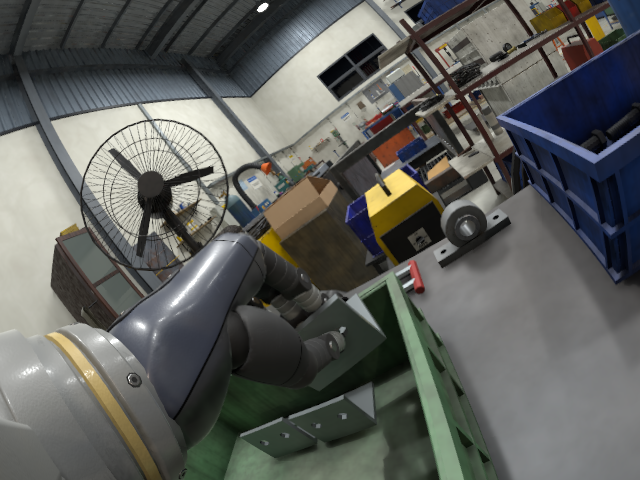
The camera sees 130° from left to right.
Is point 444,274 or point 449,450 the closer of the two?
point 449,450

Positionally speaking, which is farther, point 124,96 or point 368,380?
point 124,96

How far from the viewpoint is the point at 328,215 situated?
1.986 meters

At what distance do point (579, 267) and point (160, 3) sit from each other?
9331mm

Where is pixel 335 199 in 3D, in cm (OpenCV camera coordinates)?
(12.3, -32.1, 222.1)

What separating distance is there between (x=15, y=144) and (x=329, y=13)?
1063.8 centimetres

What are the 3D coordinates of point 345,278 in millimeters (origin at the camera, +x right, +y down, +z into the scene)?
(200, 302, 2194)

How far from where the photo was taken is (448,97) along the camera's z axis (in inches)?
51.04

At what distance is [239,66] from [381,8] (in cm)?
618.6

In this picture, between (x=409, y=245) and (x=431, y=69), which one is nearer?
(x=409, y=245)

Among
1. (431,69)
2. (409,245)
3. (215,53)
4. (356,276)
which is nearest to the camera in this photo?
(409,245)

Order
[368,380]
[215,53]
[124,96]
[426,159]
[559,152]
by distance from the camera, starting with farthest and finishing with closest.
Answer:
[215,53] > [124,96] > [426,159] > [368,380] > [559,152]

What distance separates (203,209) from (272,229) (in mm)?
3725

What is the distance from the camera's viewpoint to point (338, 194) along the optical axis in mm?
2343

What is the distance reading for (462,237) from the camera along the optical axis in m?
0.377

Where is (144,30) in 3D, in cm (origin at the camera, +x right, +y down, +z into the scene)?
(-510.7, -609.6, 548.5)

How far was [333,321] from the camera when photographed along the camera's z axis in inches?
7.05

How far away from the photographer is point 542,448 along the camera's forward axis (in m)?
0.118

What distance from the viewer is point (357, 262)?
2.105 m

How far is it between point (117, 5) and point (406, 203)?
8.292 m

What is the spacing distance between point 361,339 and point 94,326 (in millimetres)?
2603

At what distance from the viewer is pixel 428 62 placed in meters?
8.418

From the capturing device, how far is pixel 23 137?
2.495 metres
